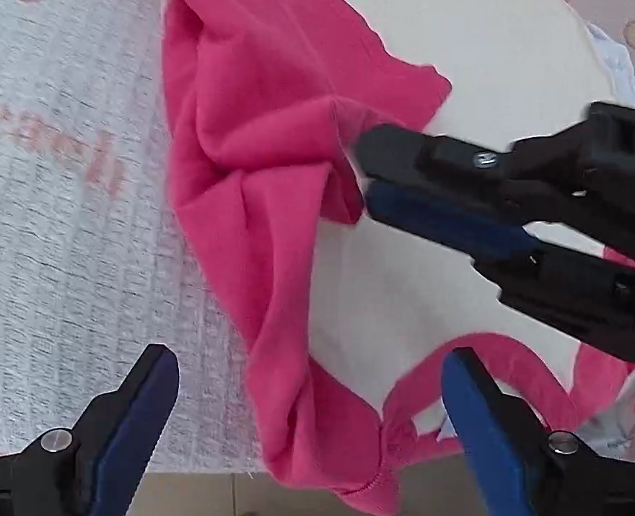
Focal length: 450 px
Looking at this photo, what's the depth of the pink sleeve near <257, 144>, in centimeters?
13.4
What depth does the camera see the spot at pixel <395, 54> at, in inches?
9.2
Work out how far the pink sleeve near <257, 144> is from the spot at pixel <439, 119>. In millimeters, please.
138
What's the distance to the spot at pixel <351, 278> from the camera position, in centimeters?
18.3
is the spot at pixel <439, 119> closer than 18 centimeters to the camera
Nope
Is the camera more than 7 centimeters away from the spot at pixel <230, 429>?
Yep
